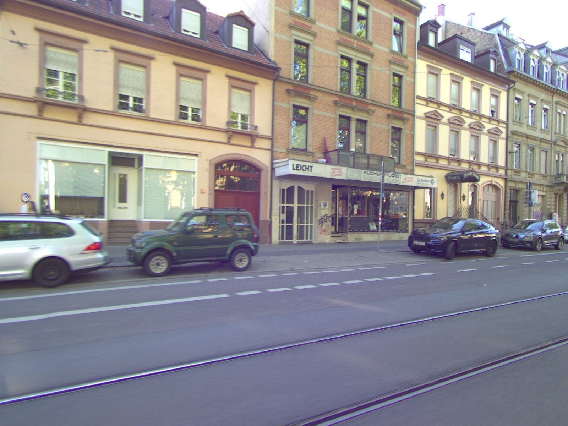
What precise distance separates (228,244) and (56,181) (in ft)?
25.6

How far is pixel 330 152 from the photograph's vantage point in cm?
1931

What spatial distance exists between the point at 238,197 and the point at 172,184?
3.15 m

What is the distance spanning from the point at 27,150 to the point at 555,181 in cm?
3841

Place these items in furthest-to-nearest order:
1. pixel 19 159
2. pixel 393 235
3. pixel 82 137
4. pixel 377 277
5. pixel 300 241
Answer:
1. pixel 393 235
2. pixel 300 241
3. pixel 82 137
4. pixel 19 159
5. pixel 377 277

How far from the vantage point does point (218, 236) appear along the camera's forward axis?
9779mm

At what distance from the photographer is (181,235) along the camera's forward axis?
9.34 meters

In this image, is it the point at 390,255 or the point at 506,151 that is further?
the point at 506,151

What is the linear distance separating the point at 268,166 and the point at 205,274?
9.26 metres

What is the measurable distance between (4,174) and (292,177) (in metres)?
11.5

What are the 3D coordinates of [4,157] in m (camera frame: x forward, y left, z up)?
(12.48, 9.57, 1.84)

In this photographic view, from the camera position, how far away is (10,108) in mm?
12532

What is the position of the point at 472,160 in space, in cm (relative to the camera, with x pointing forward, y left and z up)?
(2593, -1434, 379)

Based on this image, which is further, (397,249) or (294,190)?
(294,190)

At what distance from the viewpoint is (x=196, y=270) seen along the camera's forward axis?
9506mm

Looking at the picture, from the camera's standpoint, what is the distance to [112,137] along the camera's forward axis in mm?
14063

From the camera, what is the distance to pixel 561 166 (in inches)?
1286

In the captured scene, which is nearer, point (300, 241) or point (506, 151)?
point (300, 241)

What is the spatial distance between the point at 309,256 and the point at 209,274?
177 inches

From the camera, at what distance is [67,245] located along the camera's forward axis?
7.89m

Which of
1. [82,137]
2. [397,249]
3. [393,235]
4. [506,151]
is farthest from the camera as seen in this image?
[506,151]

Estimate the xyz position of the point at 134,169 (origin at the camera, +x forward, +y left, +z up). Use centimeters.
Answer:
(1539, 645, 182)

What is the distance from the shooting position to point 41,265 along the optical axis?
766 centimetres
